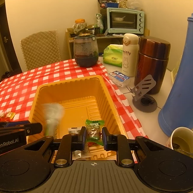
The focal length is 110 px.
The camera sees the point at (87, 188) at a depth of 3.6 cm.
Given the point at (67, 49) and the green-wrapped candy @ (94, 131), the farther one from the lens is the point at (67, 49).
The actual distance between the point at (32, 86) and the green-wrapped candy @ (94, 131) is close to 45.2 cm.
In terms of distance to the camera, between the point at (117, 43) and the point at (94, 116) the larger belongs to the point at (117, 43).
In this image, the depth of the point at (86, 24) is roughly 104.8 cm.
Of the two, the point at (32, 86) and the point at (14, 34), the one nearest the camera is the point at (32, 86).
The estimated distance from the point at (14, 34) to the point at (117, 43) is 129.5 cm.
